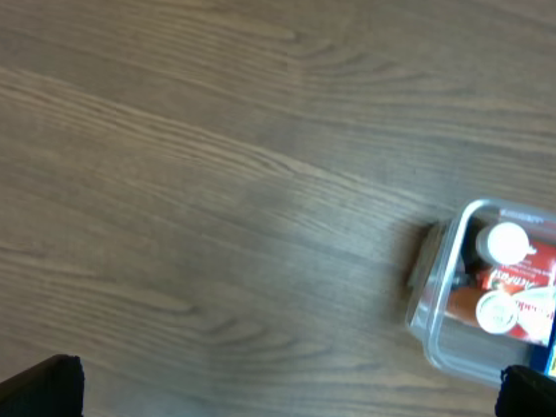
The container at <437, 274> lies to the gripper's right.
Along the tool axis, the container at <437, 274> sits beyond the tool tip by 0.22 metres.
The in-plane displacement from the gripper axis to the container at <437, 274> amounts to 0.12 metres to the right and 0.11 metres down.
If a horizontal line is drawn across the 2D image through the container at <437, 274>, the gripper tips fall below it.
